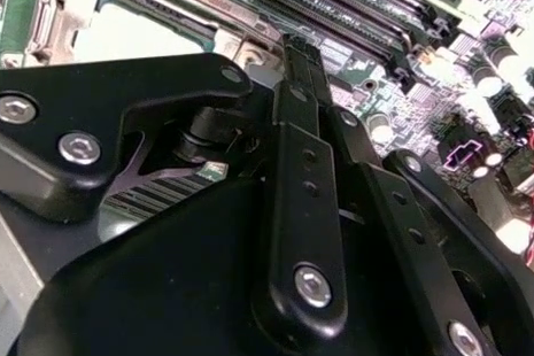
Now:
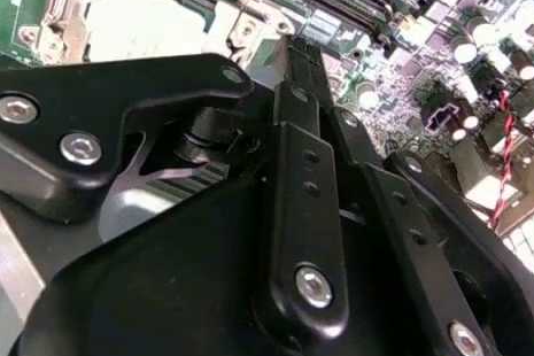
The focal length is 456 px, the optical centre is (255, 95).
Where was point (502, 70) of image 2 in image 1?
[527, 102]
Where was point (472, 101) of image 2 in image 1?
[494, 134]
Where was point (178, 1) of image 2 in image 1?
[174, 29]
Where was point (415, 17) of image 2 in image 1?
[435, 48]
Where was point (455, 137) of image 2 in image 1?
[476, 174]
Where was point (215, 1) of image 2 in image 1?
[214, 29]
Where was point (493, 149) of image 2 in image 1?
[517, 188]
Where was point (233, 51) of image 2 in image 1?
hidden
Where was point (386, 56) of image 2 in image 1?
[403, 91]
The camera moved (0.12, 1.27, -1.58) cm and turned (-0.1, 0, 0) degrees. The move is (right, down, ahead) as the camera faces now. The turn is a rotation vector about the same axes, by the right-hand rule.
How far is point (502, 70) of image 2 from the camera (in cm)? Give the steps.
Same point in image 1: (527, 102)
Lens distortion: small
Corrected for the turn = (527, 102) rotated by (0.1, 0, 0) degrees = (527, 101)
Shift in y = 101 - 70 = 31 px
Pixels from centre = 101 - 95 = 6 px
Depth = (focal length × move down - pixels from centre × move ahead) / shift = (456 × 1.27 - 6 × (-1.58)) / 31 = (579.12 - (-9.48)) / 31 = 588.6 / 31 = 19.0 cm
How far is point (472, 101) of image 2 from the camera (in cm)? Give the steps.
Same point in image 1: (494, 134)
Lens distortion: small
Corrected for the turn = (494, 134) rotated by (0.1, 0, 0) degrees = (494, 133)
Shift in y = 133 - 101 = 32 px
Pixels from centre = 133 - 95 = 38 px
Depth = (focal length × move down - pixels from centre × move ahead) / shift = (456 × 1.27 - 38 × (-1.58)) / 32 = (579.12 - (-60.04)) / 32 = 639.16 / 32 = 20.0 cm
